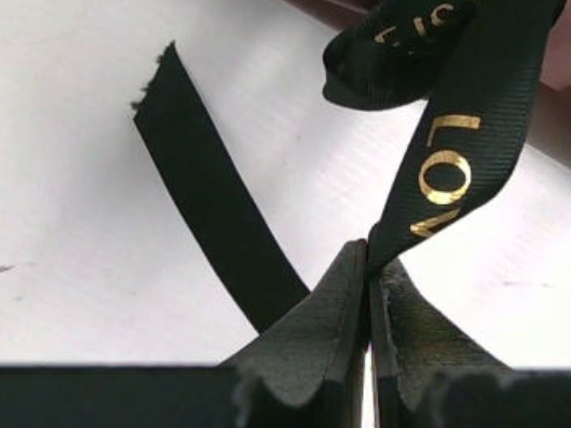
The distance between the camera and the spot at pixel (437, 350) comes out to 0.081 metres.
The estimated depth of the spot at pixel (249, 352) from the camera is 0.086 metres.
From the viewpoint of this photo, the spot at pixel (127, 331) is 0.271 metres away.
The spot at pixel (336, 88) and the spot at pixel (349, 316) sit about 0.084 metres from each other.
